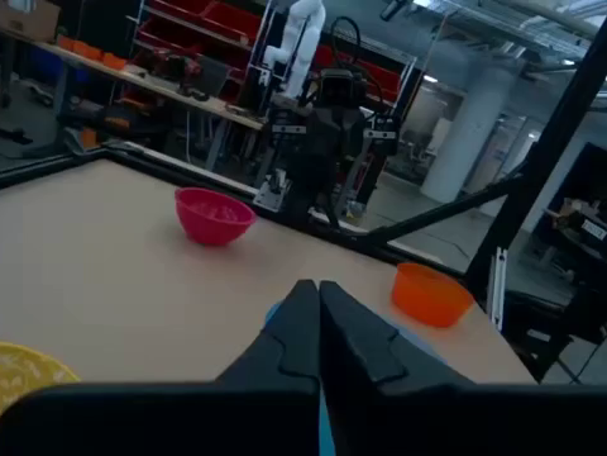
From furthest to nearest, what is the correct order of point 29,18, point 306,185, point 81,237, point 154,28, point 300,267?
point 154,28
point 29,18
point 306,185
point 300,267
point 81,237

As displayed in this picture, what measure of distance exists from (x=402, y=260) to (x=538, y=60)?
195.16 inches

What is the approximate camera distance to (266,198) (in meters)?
0.813

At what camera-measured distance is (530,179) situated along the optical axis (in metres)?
0.771

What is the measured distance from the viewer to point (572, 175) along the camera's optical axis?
493.7cm

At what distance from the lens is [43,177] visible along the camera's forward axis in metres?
0.586

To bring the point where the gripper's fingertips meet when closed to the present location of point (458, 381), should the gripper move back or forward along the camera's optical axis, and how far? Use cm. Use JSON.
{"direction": "back", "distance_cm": 5.2}

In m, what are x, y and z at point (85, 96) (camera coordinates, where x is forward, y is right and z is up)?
(3.232, -1.763, 1.056)

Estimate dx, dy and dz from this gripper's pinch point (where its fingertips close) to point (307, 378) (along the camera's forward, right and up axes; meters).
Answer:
(-0.050, -0.006, -0.002)

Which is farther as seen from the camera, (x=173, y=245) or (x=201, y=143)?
(x=201, y=143)

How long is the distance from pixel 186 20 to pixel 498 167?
379.9 cm

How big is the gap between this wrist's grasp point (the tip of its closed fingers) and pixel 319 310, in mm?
23

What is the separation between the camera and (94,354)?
319 mm

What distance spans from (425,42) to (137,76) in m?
3.310

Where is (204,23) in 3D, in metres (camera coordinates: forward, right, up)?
(3.690, -0.906, 1.855)

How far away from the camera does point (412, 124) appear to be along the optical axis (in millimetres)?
4869

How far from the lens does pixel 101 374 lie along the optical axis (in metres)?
0.303

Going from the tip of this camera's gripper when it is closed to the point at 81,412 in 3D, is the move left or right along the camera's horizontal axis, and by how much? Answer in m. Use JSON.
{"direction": "left", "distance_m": 0.025}

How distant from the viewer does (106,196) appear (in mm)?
609

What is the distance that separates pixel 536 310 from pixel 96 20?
13.811 feet

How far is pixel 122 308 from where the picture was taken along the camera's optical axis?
1.257ft

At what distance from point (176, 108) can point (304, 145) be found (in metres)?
2.781

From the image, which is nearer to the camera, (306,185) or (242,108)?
(306,185)

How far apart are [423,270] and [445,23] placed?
468.3 centimetres

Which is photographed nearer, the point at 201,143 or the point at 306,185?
the point at 306,185

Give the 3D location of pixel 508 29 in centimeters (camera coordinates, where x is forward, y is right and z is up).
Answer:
(449.1, 221.8, 214.0)

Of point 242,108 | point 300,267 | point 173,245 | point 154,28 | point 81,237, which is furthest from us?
point 154,28
